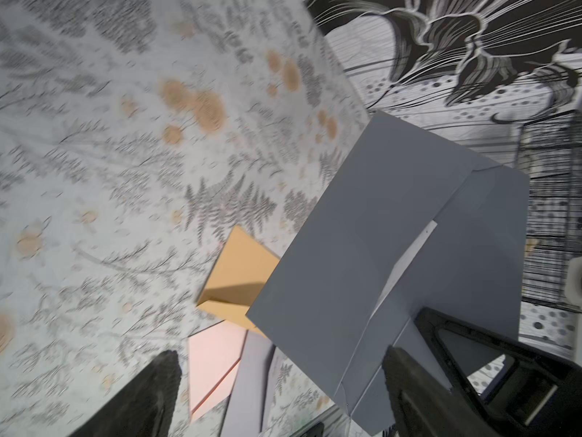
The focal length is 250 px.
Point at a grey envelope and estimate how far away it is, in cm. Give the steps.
Pixel: (410, 178)
Edges: (333, 399), (488, 159)
Size in pixels = sqrt((488 - 333)**2 + (399 - 159)**2) = 286 px
Real size ~ 21.5 cm
Depth = focal length * real size / size in pixels = 250 * 21.5 / 286 = 18.8 cm
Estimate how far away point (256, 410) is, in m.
0.40
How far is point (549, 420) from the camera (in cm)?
13.3
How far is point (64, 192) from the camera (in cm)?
20.0
